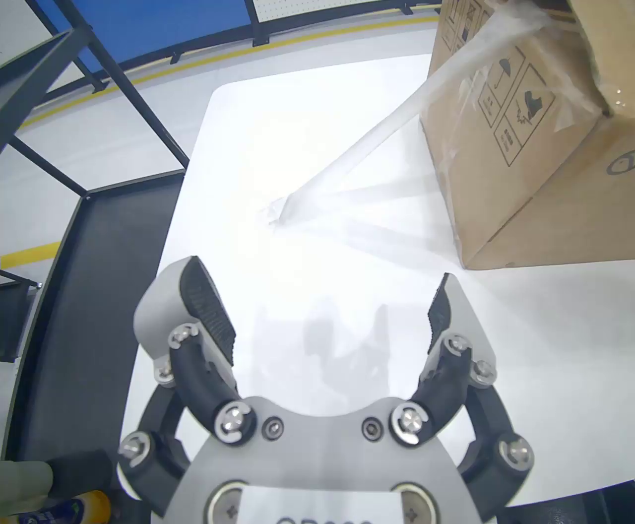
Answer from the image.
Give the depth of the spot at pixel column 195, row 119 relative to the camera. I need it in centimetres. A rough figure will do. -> It's roughly 147 cm from the lens.
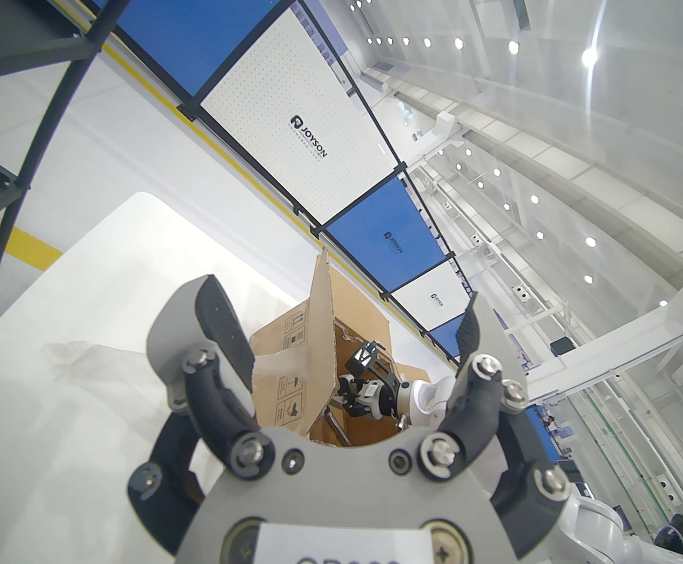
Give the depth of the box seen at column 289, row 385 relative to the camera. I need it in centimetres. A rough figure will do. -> It's roughly 35 cm from the lens.
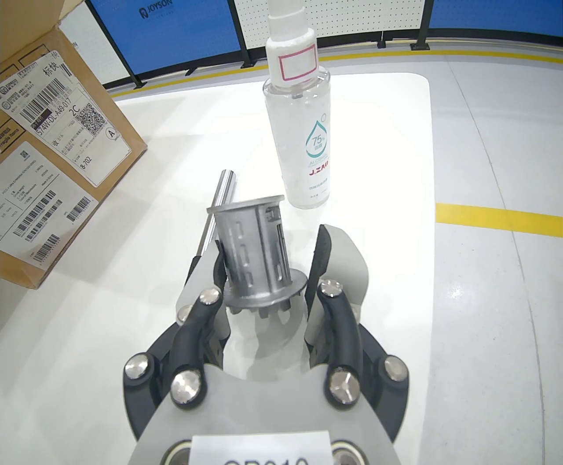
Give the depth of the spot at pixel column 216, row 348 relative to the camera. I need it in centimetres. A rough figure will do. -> It's roughly 8 cm from the lens.
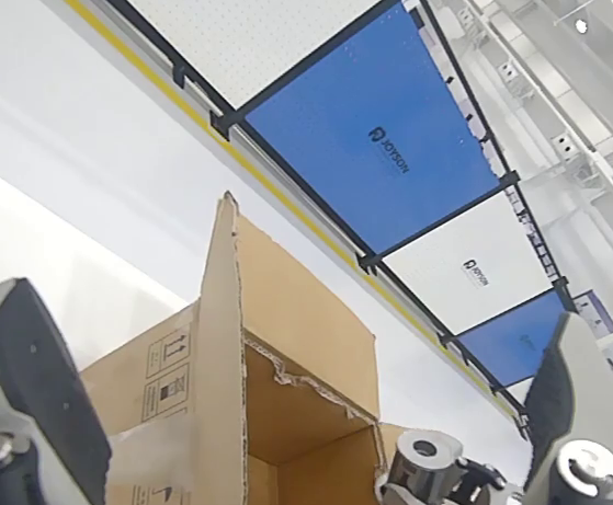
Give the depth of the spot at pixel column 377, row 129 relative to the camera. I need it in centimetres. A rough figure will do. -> It's roughly 281 cm from the lens.
